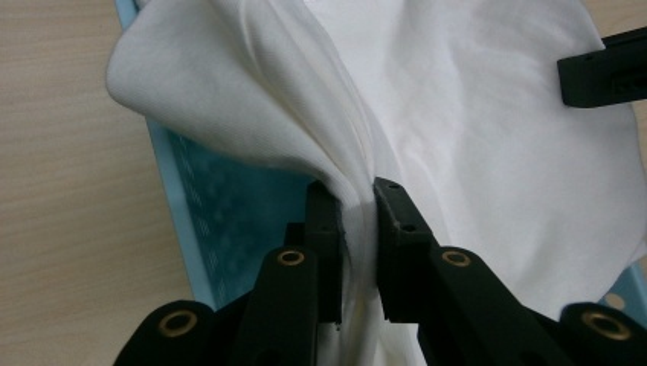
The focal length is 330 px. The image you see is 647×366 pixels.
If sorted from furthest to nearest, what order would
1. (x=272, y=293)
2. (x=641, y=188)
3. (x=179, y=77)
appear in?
(x=641, y=188) > (x=179, y=77) > (x=272, y=293)

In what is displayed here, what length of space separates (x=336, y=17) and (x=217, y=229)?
0.133m

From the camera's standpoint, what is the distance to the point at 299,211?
0.206 m

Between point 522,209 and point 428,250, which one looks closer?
point 428,250

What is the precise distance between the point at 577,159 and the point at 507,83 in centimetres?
5.0

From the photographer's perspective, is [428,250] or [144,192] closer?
[428,250]

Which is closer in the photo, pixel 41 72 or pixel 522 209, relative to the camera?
pixel 522 209

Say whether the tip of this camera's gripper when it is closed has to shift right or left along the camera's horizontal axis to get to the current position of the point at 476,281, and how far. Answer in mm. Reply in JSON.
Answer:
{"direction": "right", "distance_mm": 19}

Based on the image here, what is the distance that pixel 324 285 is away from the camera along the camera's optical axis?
0.076 m

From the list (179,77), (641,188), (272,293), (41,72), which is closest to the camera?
(272,293)

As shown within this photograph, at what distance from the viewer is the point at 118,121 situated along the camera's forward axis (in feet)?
0.623

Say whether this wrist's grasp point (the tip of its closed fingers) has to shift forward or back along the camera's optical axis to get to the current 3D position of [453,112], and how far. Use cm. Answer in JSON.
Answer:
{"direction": "forward", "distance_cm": 4.7}

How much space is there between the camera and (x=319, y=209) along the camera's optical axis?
3.10 inches

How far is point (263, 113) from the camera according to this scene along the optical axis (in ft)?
0.255

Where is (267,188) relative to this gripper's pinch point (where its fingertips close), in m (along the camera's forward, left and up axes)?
(0.089, 0.044, 0.004)

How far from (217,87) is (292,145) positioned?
0.079ft

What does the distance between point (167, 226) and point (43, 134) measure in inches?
3.20

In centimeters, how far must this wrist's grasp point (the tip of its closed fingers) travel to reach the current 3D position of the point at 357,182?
3.4

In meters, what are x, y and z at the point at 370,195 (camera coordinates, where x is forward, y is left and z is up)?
(0.082, -0.011, -0.003)

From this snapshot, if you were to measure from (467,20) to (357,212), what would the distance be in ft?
0.425

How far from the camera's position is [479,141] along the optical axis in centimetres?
16.0

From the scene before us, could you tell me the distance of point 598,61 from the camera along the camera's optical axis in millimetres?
138

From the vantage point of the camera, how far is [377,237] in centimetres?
8.3

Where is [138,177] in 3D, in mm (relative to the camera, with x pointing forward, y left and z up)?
(189, 106, 3)

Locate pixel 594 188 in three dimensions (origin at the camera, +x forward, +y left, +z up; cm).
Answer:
(15.9, -13.1, -0.2)

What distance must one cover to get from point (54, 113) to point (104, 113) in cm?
2.4

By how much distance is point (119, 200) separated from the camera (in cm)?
18.4
